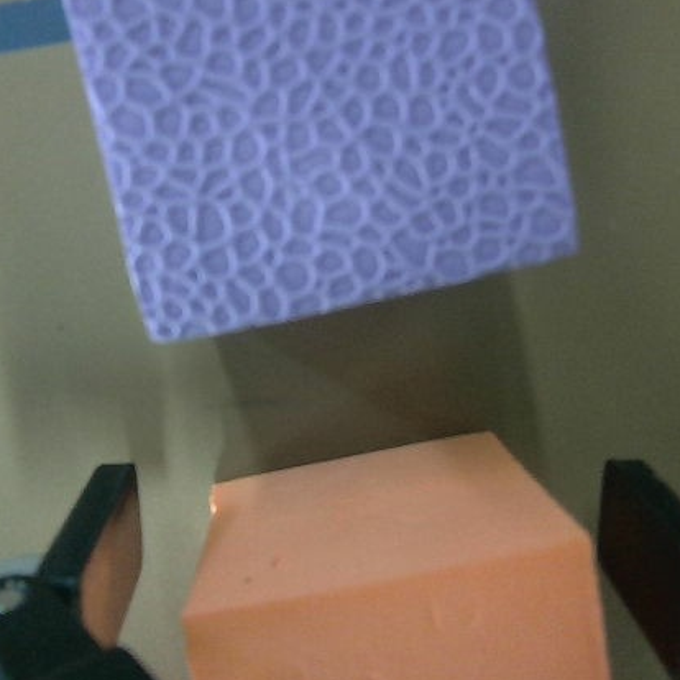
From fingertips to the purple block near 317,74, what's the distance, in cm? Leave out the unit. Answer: 9.1
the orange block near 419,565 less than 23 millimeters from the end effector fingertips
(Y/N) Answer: N
